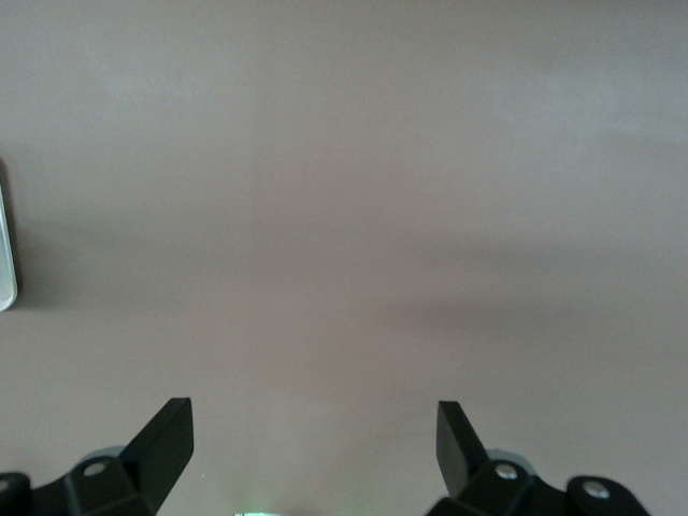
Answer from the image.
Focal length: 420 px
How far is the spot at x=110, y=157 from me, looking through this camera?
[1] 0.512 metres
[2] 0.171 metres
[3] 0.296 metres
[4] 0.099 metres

[1] 0.512 metres

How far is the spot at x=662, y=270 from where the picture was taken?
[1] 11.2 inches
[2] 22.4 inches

[2] 22.4 inches

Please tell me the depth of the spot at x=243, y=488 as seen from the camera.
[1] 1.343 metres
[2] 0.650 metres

[2] 0.650 metres

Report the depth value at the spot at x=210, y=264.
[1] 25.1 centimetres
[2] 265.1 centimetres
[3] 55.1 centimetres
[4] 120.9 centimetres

[3] 55.1 centimetres

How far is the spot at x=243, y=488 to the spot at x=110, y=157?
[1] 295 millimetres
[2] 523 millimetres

[2] 523 millimetres

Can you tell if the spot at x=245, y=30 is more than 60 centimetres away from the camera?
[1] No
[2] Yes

[1] No

